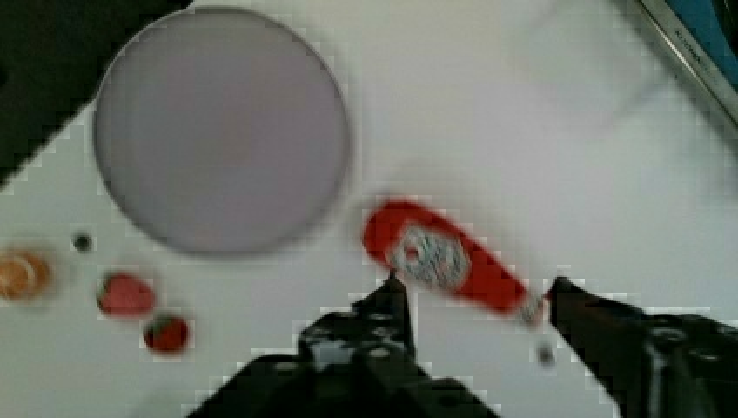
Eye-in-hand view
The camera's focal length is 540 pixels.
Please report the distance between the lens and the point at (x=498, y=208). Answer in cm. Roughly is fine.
About 54 centimetres.
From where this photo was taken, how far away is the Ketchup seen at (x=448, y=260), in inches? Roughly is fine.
That's 21 inches.
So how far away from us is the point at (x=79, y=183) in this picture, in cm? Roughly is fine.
It's about 54 centimetres away.
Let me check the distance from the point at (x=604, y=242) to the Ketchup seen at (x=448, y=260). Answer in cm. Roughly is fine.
Around 16 centimetres, point to point.
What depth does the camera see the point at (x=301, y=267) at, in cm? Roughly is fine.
The depth is 54 centimetres.
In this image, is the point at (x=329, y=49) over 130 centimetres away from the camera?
no
